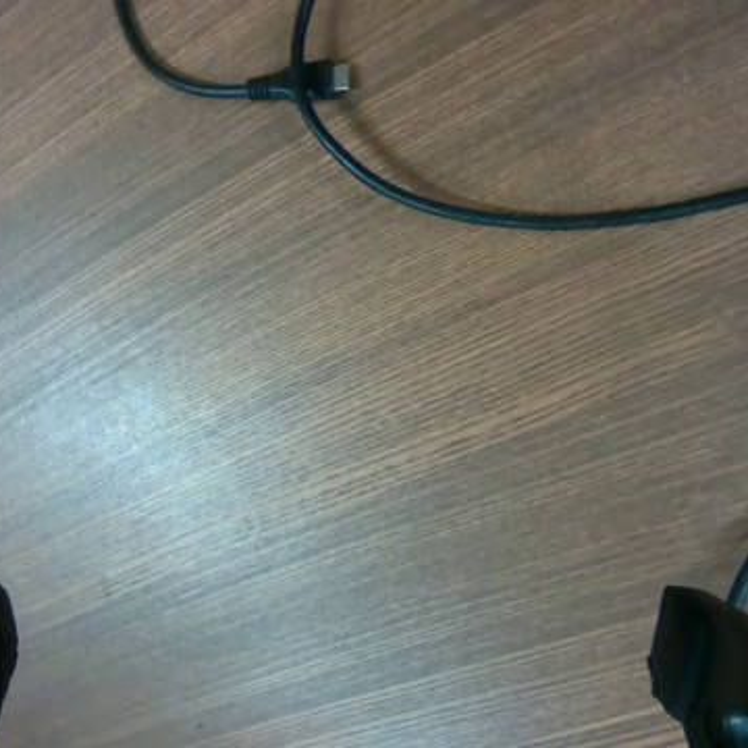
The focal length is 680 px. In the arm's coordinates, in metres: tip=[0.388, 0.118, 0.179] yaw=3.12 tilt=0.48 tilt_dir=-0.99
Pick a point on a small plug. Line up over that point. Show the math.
Small plug: pixel (271, 86)
Spot straight below the gripper: (475, 441)
Offset right in the image ~ -0.086 m
Offset up in the image ~ 0.149 m
Image right, in the arm's axes = (cos(yaw), sin(yaw)) = (cos(3.12), sin(3.12)) = (-1.000, 0.022)
Image up, in the arm's axes = (-sin(yaw), cos(yaw)) = (-0.022, -1.000)
Move = offset right * image right + offset up * image up = -0.086 * (-1.000, 0.022) + 0.149 * (-0.022, -1.000) = (0.083, -0.151) m
New position = tip + move = (0.388, 0.118) + (0.083, -0.151) = (0.471, -0.033) m
Distance to move = sqrt(0.083**2 + (-0.151)**2) = 0.172 m
Already lined up (within 0.02 m)? 0.172 >= 0.02, so no
